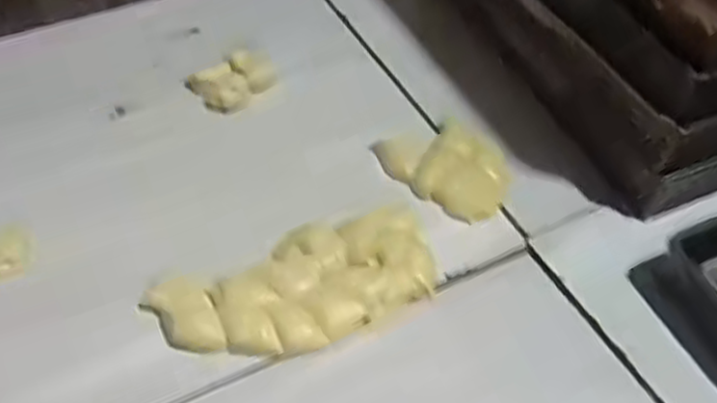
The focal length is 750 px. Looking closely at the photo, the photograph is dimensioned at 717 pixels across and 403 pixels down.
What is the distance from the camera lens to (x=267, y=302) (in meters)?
0.61

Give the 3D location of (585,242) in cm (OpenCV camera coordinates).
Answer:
(20.9, 3.8, 69.3)

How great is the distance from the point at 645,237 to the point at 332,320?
0.30 metres

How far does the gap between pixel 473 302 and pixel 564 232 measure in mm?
125

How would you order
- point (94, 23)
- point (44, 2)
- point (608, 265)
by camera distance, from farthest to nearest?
point (44, 2), point (94, 23), point (608, 265)

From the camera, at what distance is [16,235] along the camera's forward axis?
65.4 centimetres

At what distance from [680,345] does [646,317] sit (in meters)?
0.04

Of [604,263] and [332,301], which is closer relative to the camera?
[332,301]

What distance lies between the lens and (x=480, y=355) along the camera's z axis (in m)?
0.60

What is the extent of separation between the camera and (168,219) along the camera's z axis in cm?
90.3

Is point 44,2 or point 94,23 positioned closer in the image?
point 94,23

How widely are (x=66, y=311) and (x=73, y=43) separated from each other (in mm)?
339

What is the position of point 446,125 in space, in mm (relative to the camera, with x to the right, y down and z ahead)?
(92, -79, 784)

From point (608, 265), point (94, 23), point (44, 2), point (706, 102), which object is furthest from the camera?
point (44, 2)

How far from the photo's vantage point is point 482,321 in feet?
2.05

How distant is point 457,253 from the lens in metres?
0.67

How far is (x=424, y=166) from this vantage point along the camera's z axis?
0.73 metres

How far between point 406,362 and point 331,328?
0.07m

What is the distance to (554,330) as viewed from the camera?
0.62m

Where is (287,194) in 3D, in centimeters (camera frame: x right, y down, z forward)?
(-8.6, -0.9, 91.3)

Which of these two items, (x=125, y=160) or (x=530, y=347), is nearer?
(x=530, y=347)

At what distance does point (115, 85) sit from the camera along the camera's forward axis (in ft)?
2.81

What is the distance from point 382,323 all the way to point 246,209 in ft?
1.15
